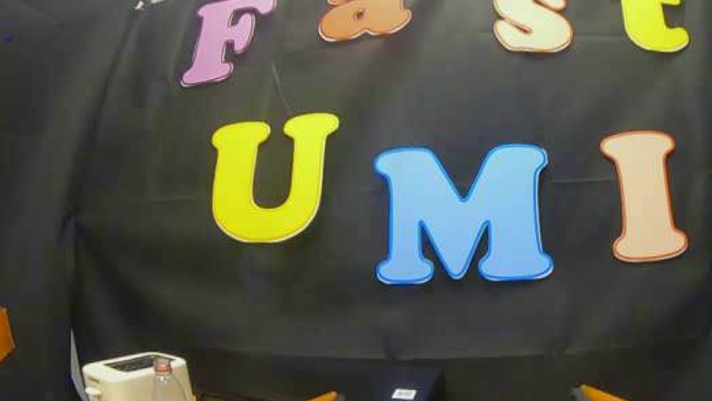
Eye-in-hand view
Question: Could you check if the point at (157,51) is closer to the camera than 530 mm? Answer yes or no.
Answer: no

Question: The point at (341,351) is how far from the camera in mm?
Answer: about 861 mm

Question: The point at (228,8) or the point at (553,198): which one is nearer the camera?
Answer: the point at (553,198)

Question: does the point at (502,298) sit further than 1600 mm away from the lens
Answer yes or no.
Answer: no

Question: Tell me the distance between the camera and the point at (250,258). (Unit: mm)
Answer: about 965 mm

